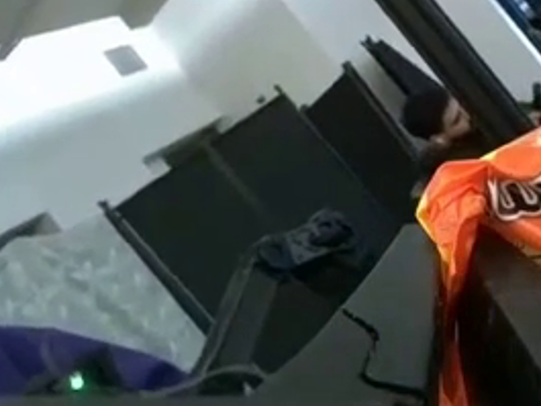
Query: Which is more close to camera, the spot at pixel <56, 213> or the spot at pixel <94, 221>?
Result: The spot at pixel <94, 221>, it seems.
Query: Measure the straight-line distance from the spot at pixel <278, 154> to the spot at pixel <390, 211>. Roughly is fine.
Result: Best guess: 0.7 metres.
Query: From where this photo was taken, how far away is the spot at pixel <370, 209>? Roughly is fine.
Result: Around 3.4 metres.
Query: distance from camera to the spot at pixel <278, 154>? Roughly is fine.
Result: 3.4 metres or so.
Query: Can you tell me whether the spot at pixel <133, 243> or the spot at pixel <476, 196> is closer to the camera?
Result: It looks like the spot at pixel <476, 196> is nearer.
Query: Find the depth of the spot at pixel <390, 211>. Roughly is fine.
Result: I'd estimate 3.5 metres.
